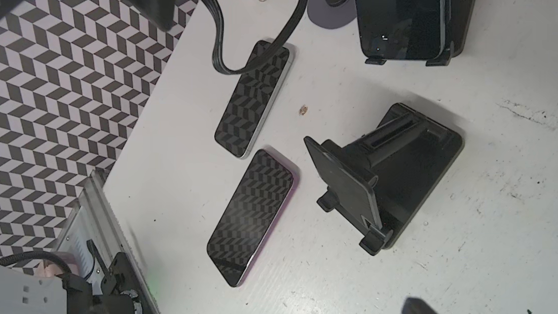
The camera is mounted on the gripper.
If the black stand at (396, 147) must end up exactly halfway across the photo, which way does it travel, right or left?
left
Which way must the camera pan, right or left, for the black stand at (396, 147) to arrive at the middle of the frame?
right
